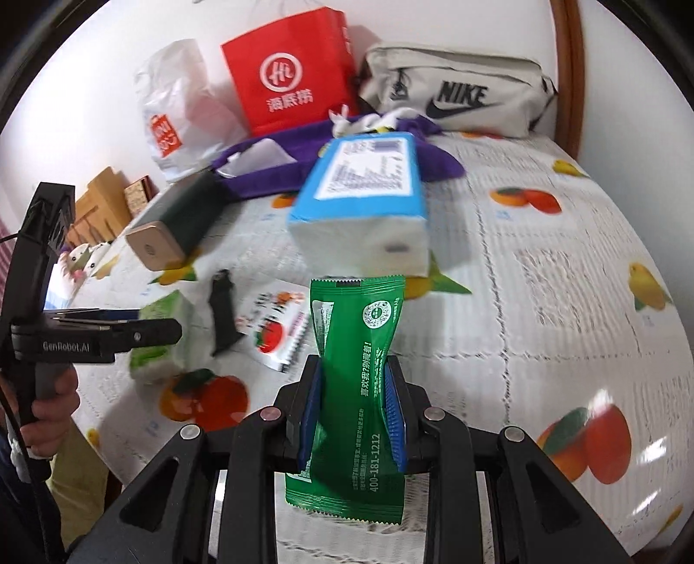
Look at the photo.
How far off is the spot at <273, 91> from whoever took this picture, in cm? Reply in plain English.
Answer: From the lens, the spot at <273, 91> is about 39.4 centimetres away.
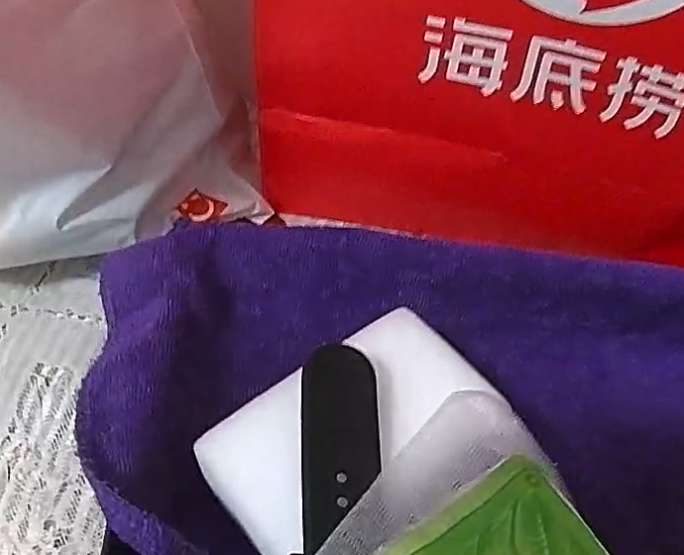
How far off is the spot at <507, 237> from whoever took this picture, in cm? Reply in plain English.
Answer: From the lens, the spot at <507, 237> is about 25.2 centimetres away.
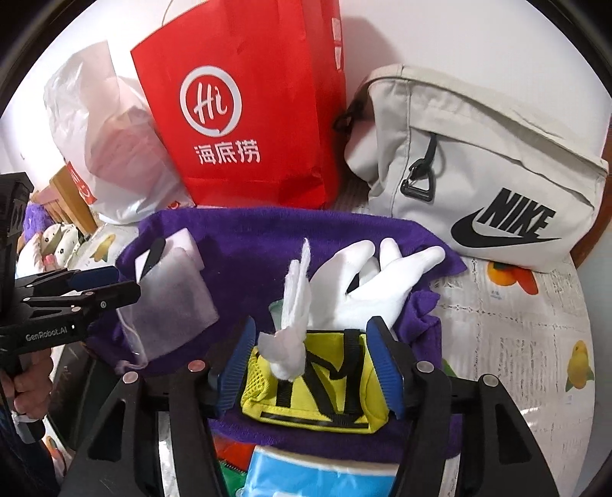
How far off is the spot at <437, 382> from whoever took this picture, in cm? Reply in plain English.
Answer: From the lens, the spot at <437, 382> is about 6.4 centimetres away.
